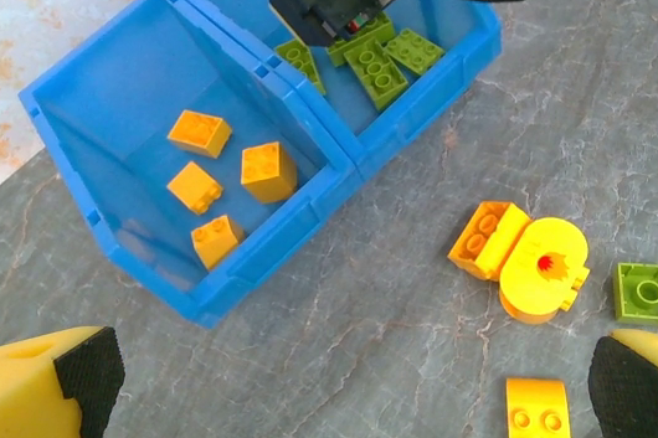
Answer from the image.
Tapping the green square at <379, 30> on its left side as the camera sees it: will that move the green square at <379, 30> away from the green brick at <649, 297>?
No

With only the camera's flash as light, would the green brick at <649, 297> receive more flash light than the green square at <379, 30>?
Yes

Would a gripper nudging the green brick at <649, 297> straight to the image's closest side edge push it right or left?
Right

If the camera's view of one object were obstructed by the other after lining them up, which would be doing the obstructing, the green square at <379, 30> or the green brick at <649, 297>?
The green brick

